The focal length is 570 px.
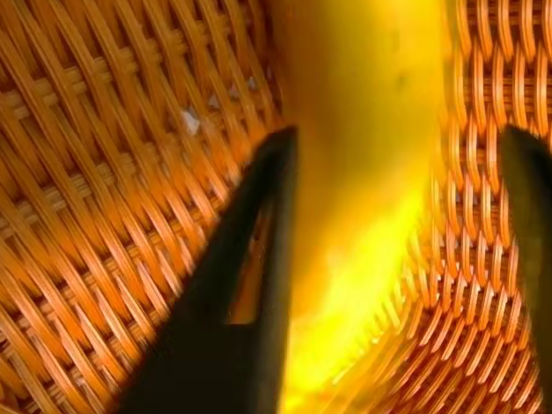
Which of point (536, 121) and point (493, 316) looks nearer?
point (536, 121)

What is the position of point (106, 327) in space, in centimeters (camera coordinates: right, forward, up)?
(-4.1, 15.1, -3.0)

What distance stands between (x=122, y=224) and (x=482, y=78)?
0.106 m

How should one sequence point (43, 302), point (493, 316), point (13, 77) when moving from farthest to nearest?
point (493, 316)
point (43, 302)
point (13, 77)

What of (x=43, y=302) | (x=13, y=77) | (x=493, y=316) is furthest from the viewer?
(x=493, y=316)

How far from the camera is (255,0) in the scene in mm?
136

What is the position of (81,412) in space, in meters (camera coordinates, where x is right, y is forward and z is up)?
(-0.049, 0.156, -0.052)

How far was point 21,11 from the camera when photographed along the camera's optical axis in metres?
0.112

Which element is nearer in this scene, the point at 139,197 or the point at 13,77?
the point at 13,77

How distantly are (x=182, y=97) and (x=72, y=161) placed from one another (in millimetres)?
28

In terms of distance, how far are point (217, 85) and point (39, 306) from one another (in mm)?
65

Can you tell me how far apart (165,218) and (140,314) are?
2.7 centimetres

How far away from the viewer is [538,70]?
14.4 centimetres

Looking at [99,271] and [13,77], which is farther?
[99,271]

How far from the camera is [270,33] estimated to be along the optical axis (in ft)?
0.470

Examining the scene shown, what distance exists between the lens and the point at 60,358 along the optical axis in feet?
0.483

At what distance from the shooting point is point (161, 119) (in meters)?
0.135

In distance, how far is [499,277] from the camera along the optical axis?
198mm

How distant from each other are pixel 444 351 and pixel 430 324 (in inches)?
0.45

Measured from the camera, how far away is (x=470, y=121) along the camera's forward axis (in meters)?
0.170

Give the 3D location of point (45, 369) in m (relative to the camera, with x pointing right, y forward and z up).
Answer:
(-0.054, 0.145, -0.038)

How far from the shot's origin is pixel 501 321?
0.208 m

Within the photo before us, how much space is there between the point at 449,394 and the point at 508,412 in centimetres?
2.2
